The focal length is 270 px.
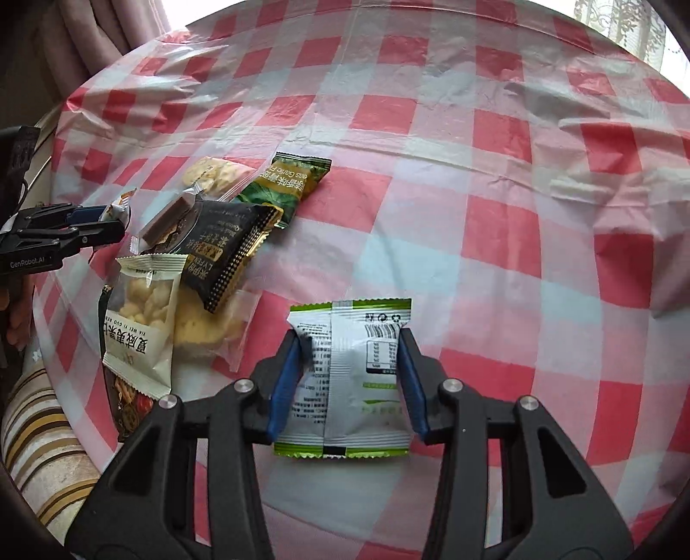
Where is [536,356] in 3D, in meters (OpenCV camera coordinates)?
(0.100, 0.047, 0.111)

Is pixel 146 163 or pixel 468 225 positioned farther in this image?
pixel 146 163

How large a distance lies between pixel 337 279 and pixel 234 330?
0.203ft

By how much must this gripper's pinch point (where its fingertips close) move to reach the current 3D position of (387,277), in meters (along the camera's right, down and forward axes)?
(0.019, -0.031, 0.015)

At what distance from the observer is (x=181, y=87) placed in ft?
0.95

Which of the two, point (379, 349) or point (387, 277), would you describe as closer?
point (379, 349)

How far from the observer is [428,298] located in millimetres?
135

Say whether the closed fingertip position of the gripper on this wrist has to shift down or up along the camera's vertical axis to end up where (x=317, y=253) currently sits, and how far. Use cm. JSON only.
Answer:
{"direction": "up", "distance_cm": 4.5}

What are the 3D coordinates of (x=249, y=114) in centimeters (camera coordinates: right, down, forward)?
(-11.9, -18.2, 26.3)

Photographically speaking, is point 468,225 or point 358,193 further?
point 358,193

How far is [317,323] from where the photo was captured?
4.54 inches

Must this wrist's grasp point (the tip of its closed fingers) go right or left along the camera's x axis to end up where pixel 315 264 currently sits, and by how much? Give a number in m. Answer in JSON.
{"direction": "left", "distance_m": 0.021}

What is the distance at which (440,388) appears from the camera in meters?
0.08

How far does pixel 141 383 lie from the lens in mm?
103

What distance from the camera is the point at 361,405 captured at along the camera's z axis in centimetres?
10.0

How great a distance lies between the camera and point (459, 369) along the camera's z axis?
115 mm

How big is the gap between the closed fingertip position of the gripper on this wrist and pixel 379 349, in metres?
0.03

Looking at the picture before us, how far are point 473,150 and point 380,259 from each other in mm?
127

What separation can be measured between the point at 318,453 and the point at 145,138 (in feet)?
1.52

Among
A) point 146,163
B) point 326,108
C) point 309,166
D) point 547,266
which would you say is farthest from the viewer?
point 146,163

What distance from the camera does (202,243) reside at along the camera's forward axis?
0.13 meters

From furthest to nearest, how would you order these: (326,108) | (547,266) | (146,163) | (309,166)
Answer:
(146,163) → (326,108) → (309,166) → (547,266)

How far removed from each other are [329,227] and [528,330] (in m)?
0.13

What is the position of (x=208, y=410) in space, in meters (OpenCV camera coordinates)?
(-0.046, 0.046, 0.068)

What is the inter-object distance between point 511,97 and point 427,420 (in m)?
0.28

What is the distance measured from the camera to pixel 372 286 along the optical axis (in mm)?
142

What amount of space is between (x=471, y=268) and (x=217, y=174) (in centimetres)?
19.8
